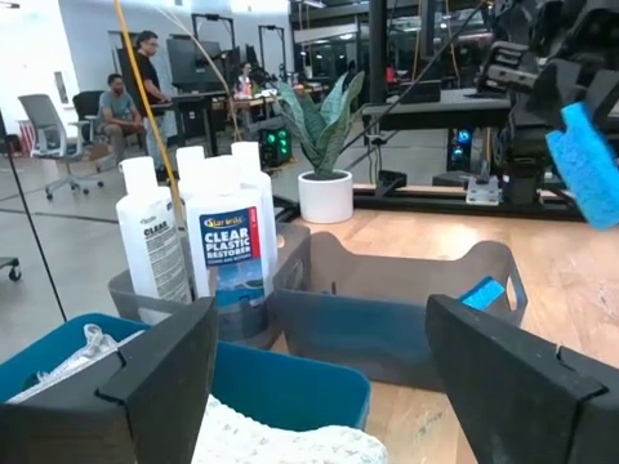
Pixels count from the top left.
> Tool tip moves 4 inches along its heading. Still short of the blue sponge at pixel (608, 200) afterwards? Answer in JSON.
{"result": true}
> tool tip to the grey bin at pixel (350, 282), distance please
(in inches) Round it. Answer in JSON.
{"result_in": 14}
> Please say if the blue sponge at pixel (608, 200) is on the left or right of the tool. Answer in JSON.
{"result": "right"}
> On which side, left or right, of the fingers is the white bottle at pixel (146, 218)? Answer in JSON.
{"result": "left"}
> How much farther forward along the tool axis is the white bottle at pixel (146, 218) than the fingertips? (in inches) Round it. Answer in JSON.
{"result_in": 10}
